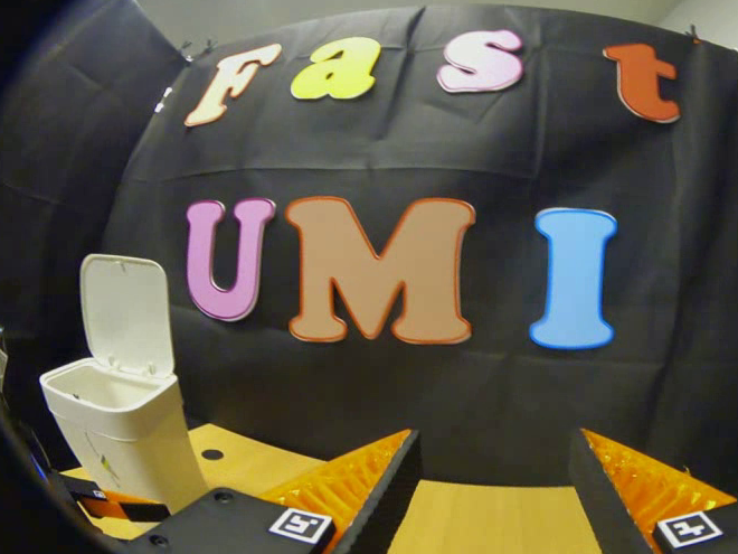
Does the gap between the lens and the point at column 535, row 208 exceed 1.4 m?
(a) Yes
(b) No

(b)

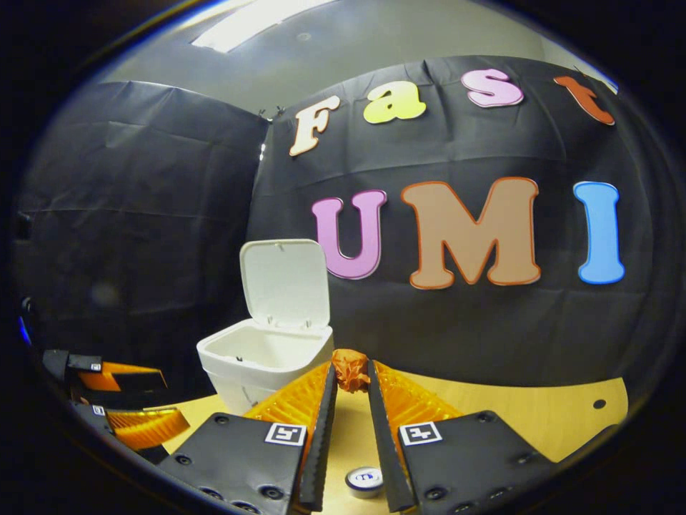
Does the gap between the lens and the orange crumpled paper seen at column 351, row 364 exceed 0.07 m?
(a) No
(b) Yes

(b)

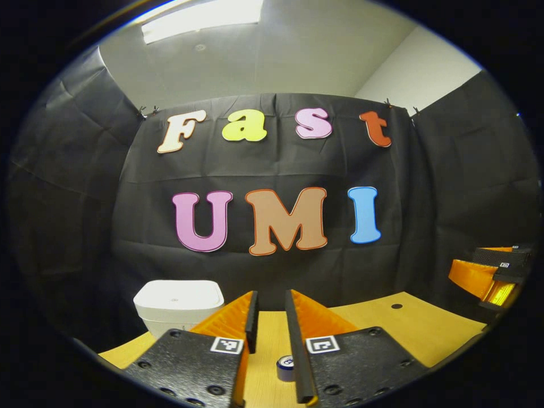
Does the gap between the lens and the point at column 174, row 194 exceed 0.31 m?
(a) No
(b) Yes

(b)

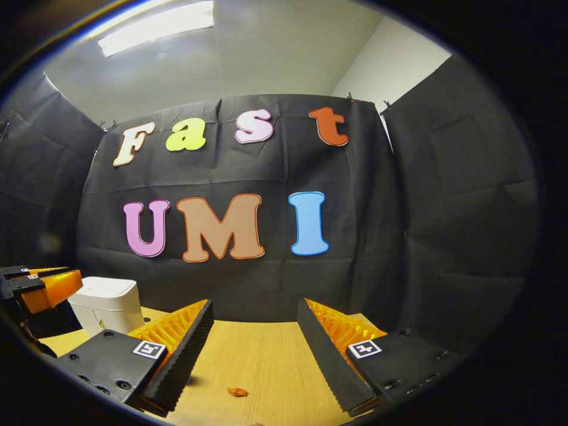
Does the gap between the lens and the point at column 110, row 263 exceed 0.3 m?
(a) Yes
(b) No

(a)

